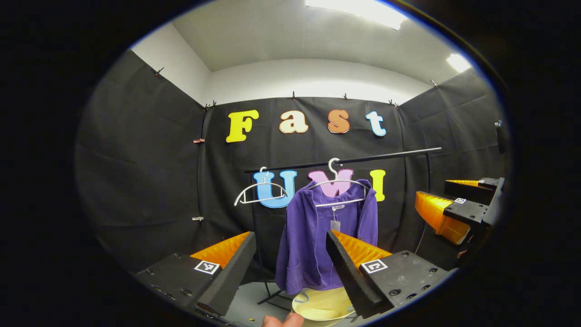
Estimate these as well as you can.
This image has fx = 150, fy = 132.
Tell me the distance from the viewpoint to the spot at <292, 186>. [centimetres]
108.5
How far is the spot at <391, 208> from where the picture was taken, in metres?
1.044
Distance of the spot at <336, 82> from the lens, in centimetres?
155.9
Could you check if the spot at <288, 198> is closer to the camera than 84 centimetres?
no
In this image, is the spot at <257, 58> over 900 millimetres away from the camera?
yes
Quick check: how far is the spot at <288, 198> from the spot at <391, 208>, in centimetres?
95.1
